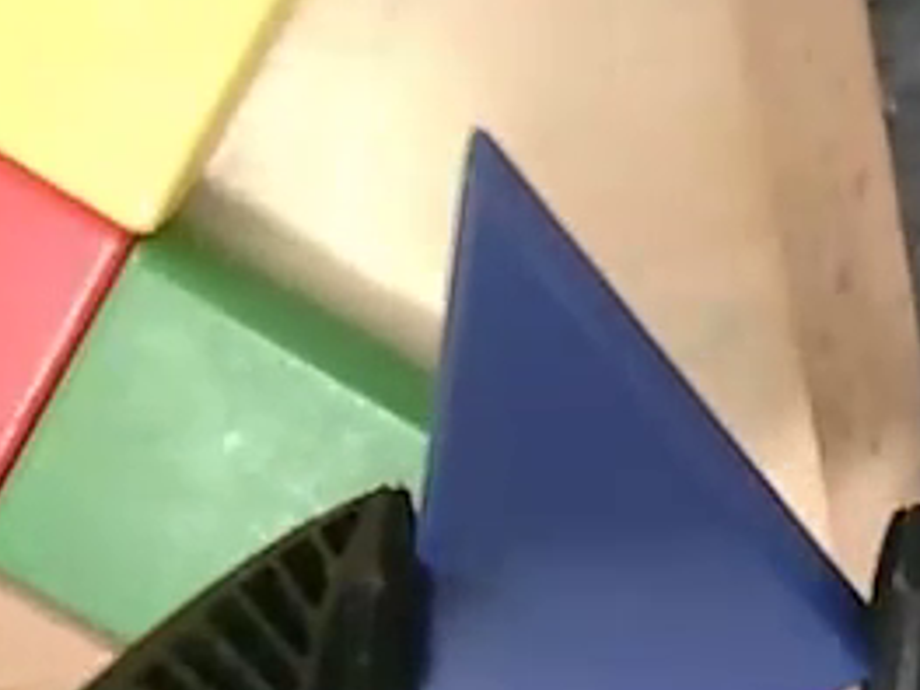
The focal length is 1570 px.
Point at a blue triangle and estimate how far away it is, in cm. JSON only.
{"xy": [641, 614], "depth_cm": 11.9}
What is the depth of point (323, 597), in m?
0.114
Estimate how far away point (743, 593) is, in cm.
11.7
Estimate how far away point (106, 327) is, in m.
0.142
